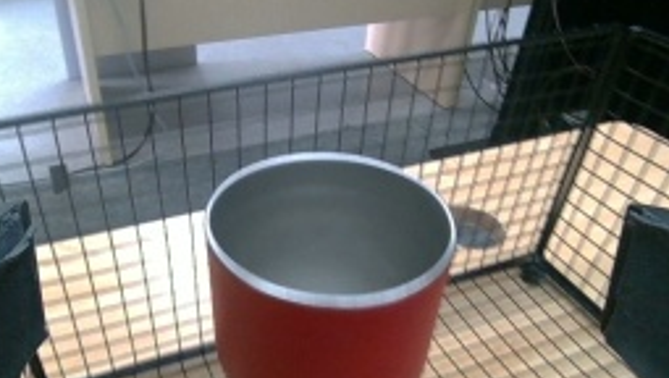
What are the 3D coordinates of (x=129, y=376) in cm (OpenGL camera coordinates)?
(-11.2, -10.3, -29.7)

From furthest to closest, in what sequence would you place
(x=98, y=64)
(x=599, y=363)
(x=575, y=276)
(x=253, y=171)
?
(x=98, y=64) > (x=575, y=276) > (x=599, y=363) > (x=253, y=171)

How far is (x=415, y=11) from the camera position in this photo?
5.905 feet

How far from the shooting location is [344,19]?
5.553ft

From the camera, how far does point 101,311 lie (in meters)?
0.333

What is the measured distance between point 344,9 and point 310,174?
1.528m

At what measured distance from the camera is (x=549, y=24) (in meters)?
1.420

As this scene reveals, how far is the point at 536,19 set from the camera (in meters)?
1.461

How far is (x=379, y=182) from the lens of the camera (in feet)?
0.753

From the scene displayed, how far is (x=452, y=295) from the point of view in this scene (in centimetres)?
36.9

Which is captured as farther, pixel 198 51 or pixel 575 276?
pixel 198 51

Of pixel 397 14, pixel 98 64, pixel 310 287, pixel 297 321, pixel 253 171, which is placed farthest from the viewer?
pixel 397 14

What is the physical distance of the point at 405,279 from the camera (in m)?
0.236

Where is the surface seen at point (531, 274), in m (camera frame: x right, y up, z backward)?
(0.126, -0.056, -0.386)

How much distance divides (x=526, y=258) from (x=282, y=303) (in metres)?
0.274

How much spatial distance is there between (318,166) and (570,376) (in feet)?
0.658

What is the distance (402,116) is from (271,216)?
59.96 inches

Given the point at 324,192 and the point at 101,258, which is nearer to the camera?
the point at 324,192

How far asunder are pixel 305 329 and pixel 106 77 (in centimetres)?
149.8

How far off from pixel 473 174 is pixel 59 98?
5.543 ft

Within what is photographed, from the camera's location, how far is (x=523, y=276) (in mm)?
389

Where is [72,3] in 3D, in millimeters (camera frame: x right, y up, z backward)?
(-631, 446, -1316)

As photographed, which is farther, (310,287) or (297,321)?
(310,287)
